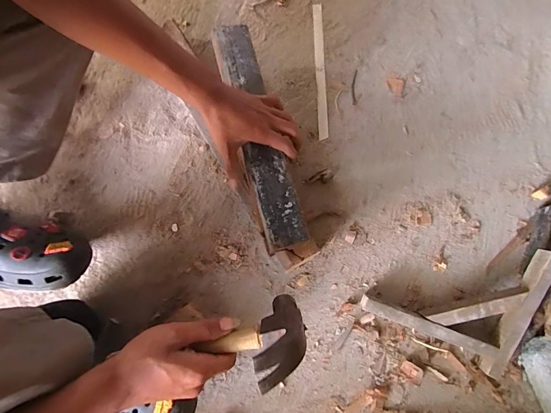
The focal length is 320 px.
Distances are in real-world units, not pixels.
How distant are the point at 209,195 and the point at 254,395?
318mm

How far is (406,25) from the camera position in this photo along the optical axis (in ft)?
2.029

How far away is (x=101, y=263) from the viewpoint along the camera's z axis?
1.695ft

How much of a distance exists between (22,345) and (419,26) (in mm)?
762

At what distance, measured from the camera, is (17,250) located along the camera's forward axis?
0.432 metres

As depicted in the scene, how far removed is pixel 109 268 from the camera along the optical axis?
1.688 feet

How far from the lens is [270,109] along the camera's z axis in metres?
0.462

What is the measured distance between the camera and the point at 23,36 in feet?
1.199

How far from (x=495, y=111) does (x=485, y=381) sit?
0.459 metres

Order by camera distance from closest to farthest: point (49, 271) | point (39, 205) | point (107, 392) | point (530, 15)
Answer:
point (107, 392), point (49, 271), point (39, 205), point (530, 15)

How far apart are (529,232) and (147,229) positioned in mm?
633

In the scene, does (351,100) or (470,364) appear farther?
(351,100)

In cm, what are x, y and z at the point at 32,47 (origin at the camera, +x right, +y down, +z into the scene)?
(-27.5, -18.0, 37.4)

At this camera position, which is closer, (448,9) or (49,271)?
(49,271)

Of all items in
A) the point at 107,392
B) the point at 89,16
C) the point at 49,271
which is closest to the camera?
the point at 107,392

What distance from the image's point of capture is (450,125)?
1.862ft

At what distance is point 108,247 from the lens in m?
0.523

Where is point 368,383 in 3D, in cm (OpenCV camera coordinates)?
(14.1, 26.8, 47.3)

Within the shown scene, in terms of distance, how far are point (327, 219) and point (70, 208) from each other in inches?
16.68

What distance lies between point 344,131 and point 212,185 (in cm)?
25.0

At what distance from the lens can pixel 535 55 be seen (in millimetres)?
602

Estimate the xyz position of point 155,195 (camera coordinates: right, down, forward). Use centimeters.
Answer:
(-19.9, -1.8, 54.0)

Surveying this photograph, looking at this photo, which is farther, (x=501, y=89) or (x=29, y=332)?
(x=501, y=89)
